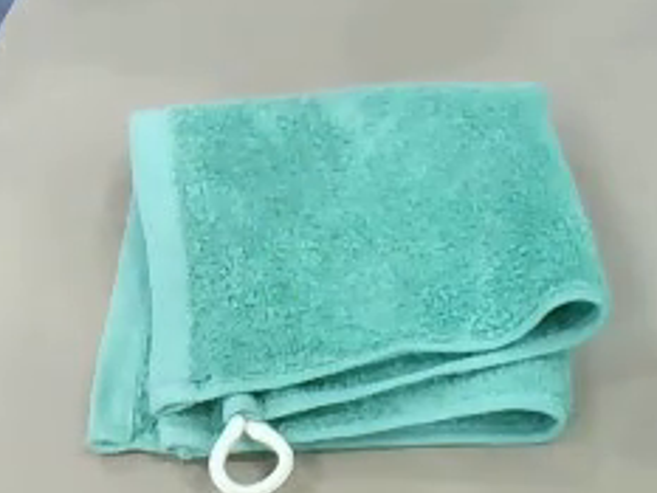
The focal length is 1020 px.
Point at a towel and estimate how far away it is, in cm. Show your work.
Pixel: (362, 269)
Endpoints: (118, 279), (597, 258)
Size in pixels = √((597 − 118)² + (279 − 258)²) = 479 px
Physical size ≈ 19.9 cm
Depth = focal length × physical size / size in pixels = 1020 × 19.9 / 479 = 42.4 cm
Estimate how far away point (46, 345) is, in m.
0.403
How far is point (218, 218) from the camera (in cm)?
41.7
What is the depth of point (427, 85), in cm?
46.0
